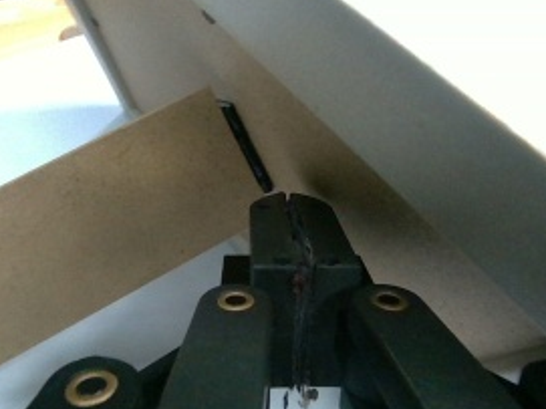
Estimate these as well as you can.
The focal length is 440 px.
Need depth of the brown fibreboard easel stand @ (29,279) from the camera. Answer in a sentence. Not visible? Then just say "NOT_FOUND".
Relative to the camera, the brown fibreboard easel stand @ (29,279) sits at a depth of 151 millimetres.
Is there a small dark clip in view?
yes
